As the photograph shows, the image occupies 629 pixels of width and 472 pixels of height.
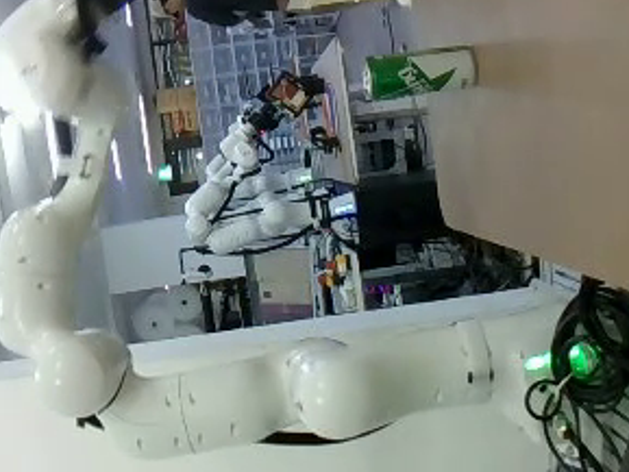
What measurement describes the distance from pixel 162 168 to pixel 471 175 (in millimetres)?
6989

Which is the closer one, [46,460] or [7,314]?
[7,314]

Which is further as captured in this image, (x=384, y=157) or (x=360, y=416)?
(x=384, y=157)

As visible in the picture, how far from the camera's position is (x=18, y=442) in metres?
2.07

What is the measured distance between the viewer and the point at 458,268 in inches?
179.92

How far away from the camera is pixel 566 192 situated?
0.73 m

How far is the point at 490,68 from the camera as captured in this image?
0.89 m

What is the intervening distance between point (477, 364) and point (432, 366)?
6.1cm

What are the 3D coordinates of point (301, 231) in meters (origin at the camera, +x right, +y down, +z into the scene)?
(-0.065, -0.023, 3.930)

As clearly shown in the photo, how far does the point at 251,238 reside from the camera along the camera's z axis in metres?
3.98

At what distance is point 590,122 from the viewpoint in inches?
25.61

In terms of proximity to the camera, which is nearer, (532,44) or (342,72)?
(532,44)

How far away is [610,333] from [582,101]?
13.83 inches

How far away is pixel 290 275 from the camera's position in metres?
4.29

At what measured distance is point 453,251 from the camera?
15.049 ft

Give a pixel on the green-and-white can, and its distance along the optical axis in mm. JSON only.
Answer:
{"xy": [421, 72], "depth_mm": 929}

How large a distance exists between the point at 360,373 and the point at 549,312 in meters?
0.28

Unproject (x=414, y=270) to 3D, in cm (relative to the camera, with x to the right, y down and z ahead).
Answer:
(59.1, 20.1, 459.3)
